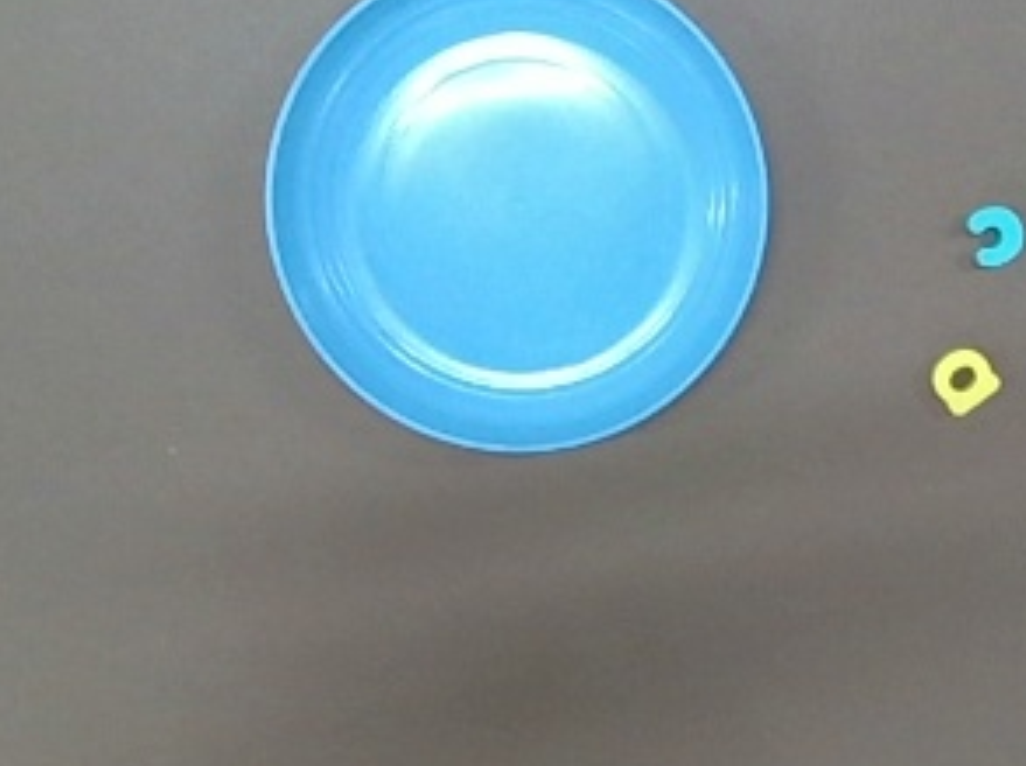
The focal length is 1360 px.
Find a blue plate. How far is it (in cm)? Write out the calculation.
Pixel: (513, 159)
Endpoints: (267, 201), (765, 201)
Size in pixels = 765 - 267 = 498 px
True size: about 19.5 cm
Distance from the camera = focal length * true size / size in pixels = 1360 * 19.5 / 498 = 53.3 cm
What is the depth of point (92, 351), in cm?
56.0
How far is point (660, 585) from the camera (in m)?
0.58
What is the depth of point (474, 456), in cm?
57.3
